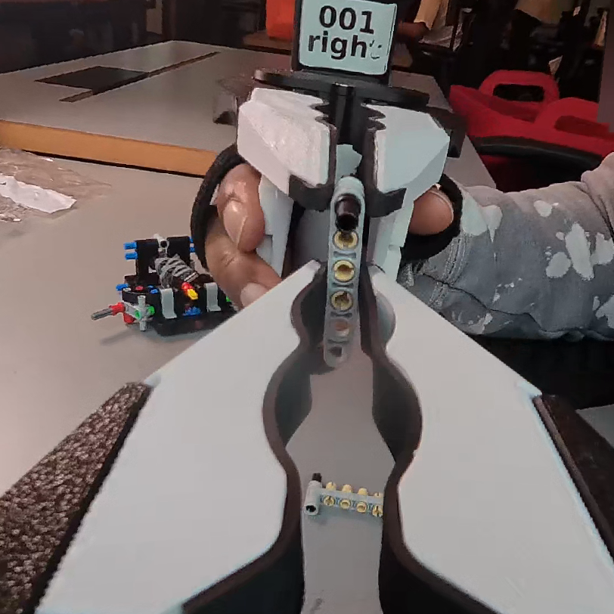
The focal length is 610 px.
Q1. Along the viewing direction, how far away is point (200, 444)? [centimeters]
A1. 9

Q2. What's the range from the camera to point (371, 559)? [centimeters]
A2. 27

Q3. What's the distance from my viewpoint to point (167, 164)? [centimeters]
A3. 75

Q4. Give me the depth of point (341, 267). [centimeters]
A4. 14

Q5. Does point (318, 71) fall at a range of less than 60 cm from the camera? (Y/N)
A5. Y

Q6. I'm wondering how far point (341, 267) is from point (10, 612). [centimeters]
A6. 10

